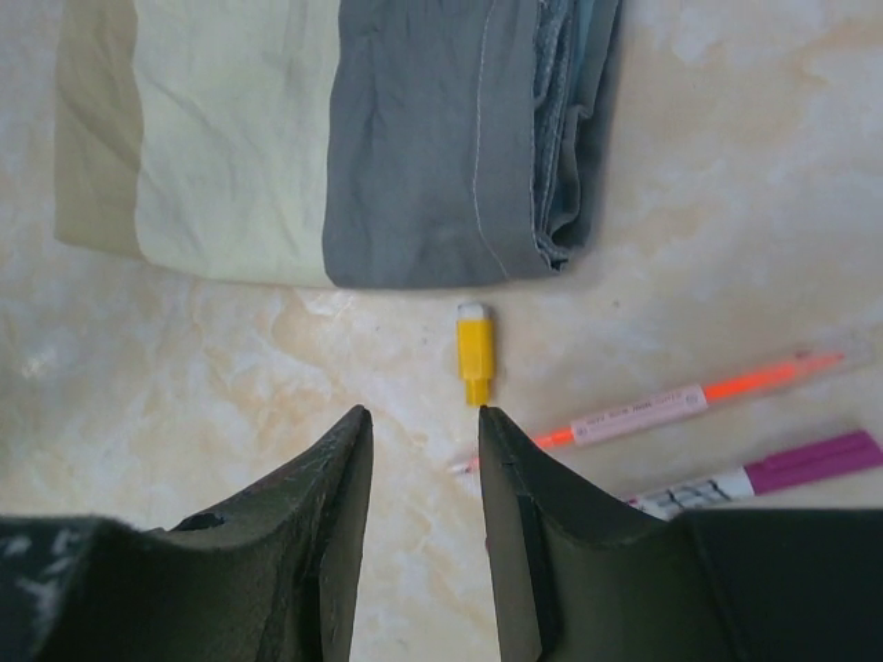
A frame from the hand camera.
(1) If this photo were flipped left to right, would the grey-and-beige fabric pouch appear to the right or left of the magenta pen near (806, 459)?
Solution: Right
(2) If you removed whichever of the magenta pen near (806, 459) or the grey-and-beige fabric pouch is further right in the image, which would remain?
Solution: The grey-and-beige fabric pouch
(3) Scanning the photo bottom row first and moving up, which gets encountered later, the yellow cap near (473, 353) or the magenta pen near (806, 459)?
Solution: The yellow cap
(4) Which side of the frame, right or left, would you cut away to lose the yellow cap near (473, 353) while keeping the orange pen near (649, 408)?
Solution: Left
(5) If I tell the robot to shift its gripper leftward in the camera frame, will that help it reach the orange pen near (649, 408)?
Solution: No
